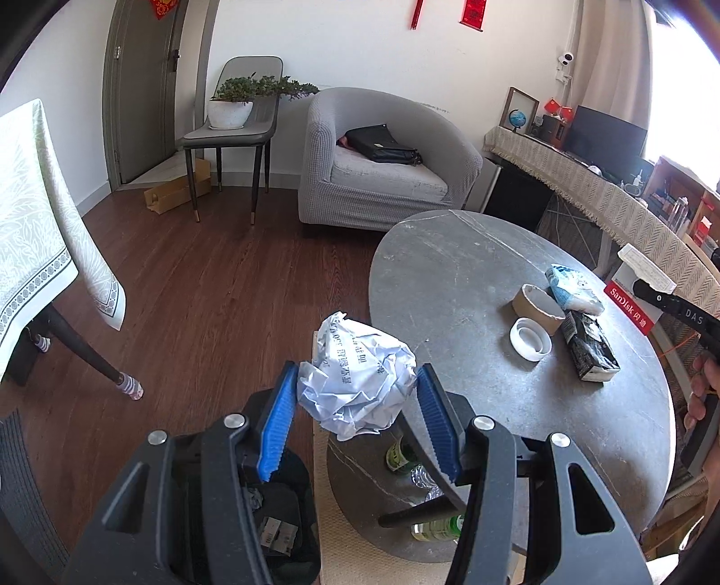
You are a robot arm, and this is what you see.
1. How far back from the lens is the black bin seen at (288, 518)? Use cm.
Approximately 43.2 centimeters.
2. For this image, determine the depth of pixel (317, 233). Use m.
Approximately 1.242 meters.
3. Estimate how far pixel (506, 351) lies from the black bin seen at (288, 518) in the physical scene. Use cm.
Approximately 55.0 centimeters.
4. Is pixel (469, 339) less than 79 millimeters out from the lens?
No.
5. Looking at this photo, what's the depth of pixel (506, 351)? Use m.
Approximately 0.192 meters.
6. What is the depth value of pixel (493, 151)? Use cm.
Approximately 138.1 centimeters.
